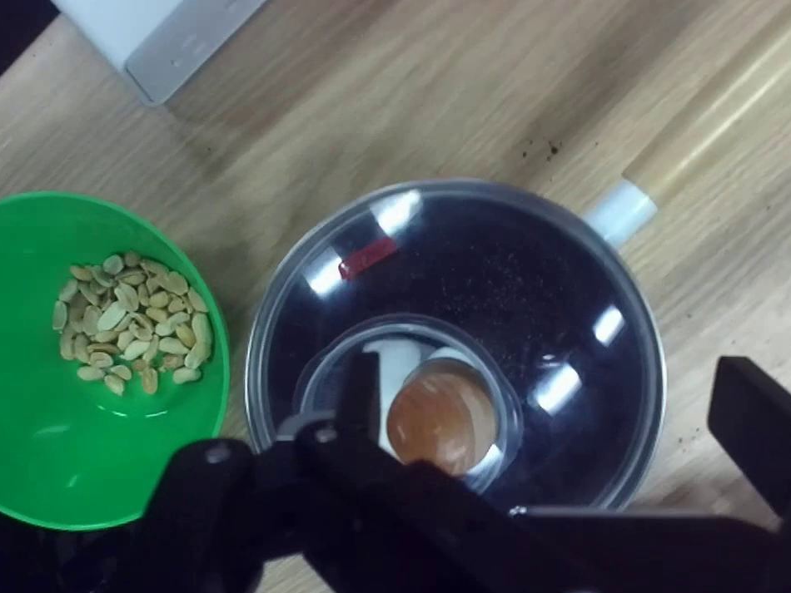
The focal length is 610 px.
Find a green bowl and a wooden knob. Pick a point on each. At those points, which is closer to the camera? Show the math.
Green bowl: pixel (0, 382), depth ≈ 30.8 cm
Wooden knob: pixel (438, 421), depth ≈ 18.0 cm
Compare the depths: 18.0 < 30.8
Answer: wooden knob
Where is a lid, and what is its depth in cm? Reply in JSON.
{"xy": [487, 307], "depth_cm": 23.8}
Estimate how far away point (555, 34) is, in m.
0.303
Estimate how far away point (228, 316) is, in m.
0.334
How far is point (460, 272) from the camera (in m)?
0.234
